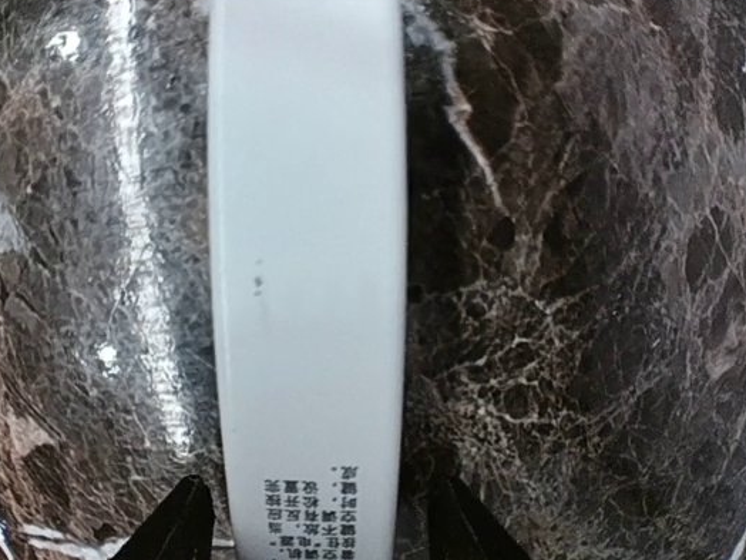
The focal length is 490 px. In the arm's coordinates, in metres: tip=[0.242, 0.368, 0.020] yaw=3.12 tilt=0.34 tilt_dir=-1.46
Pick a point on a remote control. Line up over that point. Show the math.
Remote control: pixel (308, 225)
Going straight down, the gripper lands at: (323, 501)
Error right in the image ≈ 0.000 m
Error up in the image ≈ 0.058 m
Image right, in the arm's axes = (cos(yaw), sin(yaw)) = (cos(3.12), sin(3.12)) = (-1.000, 0.022)
Image up, in the arm's axes = (-sin(yaw), cos(yaw)) = (-0.022, -1.000)
Move = error right * image right + error up * image up = 0.000 * (-1.000, 0.022) + 0.058 * (-0.022, -1.000) = (-0.001, -0.058) m
Target = tip + move = (0.242, 0.368) + (-0.001, -0.058) = (0.241, 0.310) m
Distance to move = sqrt((-0.001)^2 + (-0.058)^2) = 0.058 m
Lined up before the move (within 0.02 m)? 0.058 >= 0.02, so no
